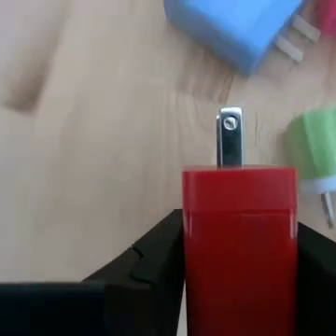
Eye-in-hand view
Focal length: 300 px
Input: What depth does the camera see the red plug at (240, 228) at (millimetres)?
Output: The camera is 70 millimetres from the red plug at (240, 228).
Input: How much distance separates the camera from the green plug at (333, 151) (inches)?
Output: It's 4.7 inches away.
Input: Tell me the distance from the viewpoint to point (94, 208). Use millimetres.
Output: Its depth is about 156 millimetres.
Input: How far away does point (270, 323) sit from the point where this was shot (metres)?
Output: I'd say 0.070 metres.
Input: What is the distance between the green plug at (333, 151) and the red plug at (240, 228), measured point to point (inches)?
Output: About 2.9 inches, straight-line.
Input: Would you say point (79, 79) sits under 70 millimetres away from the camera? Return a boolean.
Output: False
